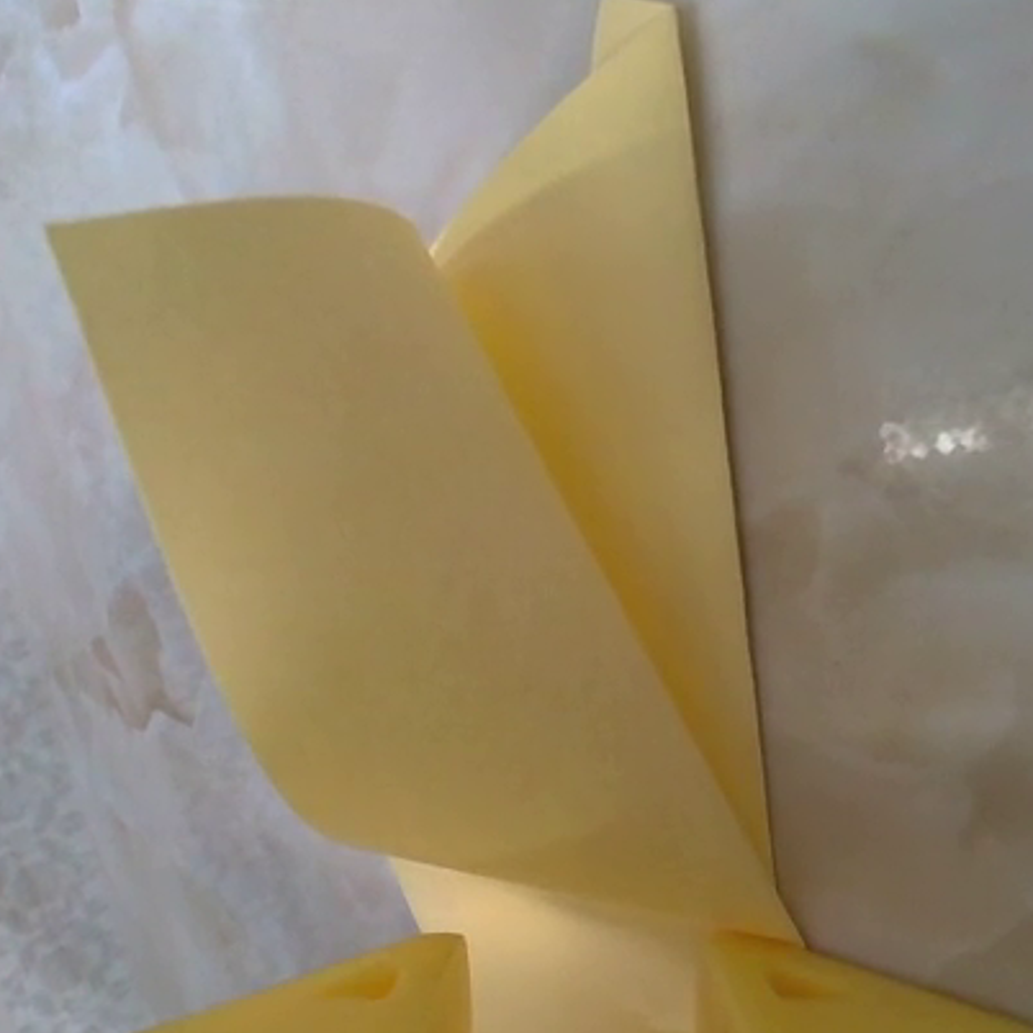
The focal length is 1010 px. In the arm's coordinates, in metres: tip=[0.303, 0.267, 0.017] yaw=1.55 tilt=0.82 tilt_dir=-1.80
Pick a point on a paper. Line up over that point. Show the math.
Paper: pixel (435, 484)
Where the gripper would land: (631, 954)
Gap right in the picture ≈ -0.009 m
Gap up in the picture ≈ 0.046 m
Picture right, in the arm's axes = (cos(yaw), sin(yaw)) = (cos(1.55), sin(1.55)) = (0.021, 1.000)
Picture up, in the arm's axes = (-sin(yaw), cos(yaw)) = (-1.000, 0.021)
Move = gap right × picture right + gap up × picture up = -0.009 × (0.021, 1.000) + 0.046 × (-1.000, 0.021) = (-0.046, -0.008) m
Target = tip + move = (0.303, 0.267) + (-0.046, -0.008) = (0.257, 0.259) m
Length of the move = √((-0.046)² + (-0.008)²) = 0.047 m
Lined up before moving (within 0.02 m)? 0.047 ≥ 0.02, so no
